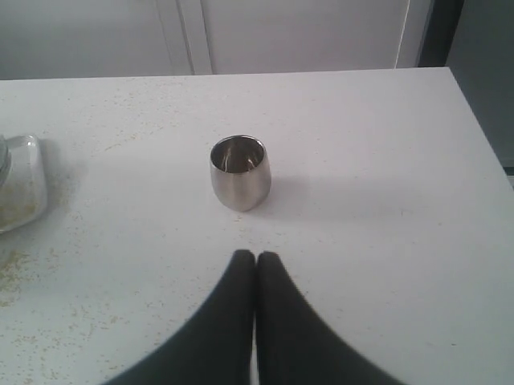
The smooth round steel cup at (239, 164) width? 7.0 cm
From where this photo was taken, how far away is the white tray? 56.0 cm
